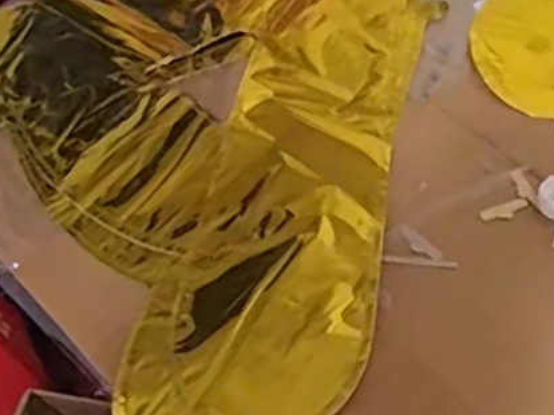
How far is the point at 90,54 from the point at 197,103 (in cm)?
8.9

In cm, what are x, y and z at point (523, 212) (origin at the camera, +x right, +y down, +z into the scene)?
(13.9, 0.3, 42.2)

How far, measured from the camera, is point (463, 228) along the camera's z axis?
0.42m

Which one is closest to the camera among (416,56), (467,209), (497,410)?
(497,410)

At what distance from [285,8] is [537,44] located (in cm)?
17.3

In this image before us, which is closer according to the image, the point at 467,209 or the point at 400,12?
the point at 467,209

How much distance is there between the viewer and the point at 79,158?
1.585 feet

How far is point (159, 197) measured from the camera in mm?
463

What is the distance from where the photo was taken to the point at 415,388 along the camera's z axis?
38.1 cm

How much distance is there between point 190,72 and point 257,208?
0.12 meters

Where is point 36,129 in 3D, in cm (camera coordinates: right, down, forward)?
(-15.2, -5.0, 50.1)

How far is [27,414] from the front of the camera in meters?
0.89

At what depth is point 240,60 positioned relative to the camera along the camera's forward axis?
0.51 meters

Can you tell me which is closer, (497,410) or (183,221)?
(497,410)

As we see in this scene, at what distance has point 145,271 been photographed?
0.44m

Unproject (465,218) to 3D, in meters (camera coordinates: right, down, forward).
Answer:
(0.106, 0.006, 0.425)

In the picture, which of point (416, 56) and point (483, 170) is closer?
point (483, 170)

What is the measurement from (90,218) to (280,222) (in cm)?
11.6

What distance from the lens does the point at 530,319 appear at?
0.40 metres

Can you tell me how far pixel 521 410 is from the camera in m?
0.37

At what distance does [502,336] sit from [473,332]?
0.61 inches

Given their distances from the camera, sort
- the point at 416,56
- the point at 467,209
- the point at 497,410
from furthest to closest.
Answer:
the point at 416,56, the point at 467,209, the point at 497,410

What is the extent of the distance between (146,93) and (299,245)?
0.16 m
